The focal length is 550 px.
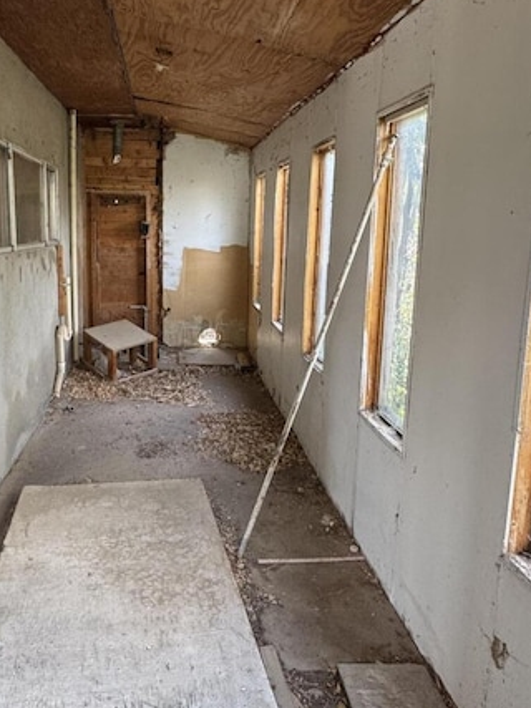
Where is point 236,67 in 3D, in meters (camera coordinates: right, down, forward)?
(-0.22, -1.99, 3.62)

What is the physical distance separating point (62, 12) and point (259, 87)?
1.69 meters

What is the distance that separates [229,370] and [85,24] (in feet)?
14.5

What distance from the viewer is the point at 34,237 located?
4.36 metres

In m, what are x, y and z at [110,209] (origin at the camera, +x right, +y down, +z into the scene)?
(-2.10, -1.94, 6.88)

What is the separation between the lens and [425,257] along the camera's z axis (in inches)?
91.8

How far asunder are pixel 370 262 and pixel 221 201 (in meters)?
4.73

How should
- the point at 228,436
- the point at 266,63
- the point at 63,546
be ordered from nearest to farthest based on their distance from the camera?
1. the point at 63,546
2. the point at 266,63
3. the point at 228,436

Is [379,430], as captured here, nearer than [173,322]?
Yes

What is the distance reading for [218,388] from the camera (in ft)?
19.8

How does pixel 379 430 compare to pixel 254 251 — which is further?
pixel 254 251

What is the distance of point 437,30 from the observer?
2.20m

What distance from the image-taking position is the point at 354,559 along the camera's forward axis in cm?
306

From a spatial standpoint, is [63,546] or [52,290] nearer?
[63,546]

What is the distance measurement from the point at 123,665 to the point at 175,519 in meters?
0.99

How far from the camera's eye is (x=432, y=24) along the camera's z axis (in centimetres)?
224

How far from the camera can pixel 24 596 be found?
2197 mm

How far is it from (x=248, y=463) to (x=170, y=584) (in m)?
1.83

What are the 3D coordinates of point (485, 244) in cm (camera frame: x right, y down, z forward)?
(71, -38, 193)

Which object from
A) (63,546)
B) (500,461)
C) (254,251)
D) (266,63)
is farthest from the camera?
(254,251)

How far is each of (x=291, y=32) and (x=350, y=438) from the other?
7.41ft

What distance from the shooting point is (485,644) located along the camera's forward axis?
197cm

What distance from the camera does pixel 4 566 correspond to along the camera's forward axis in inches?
92.8
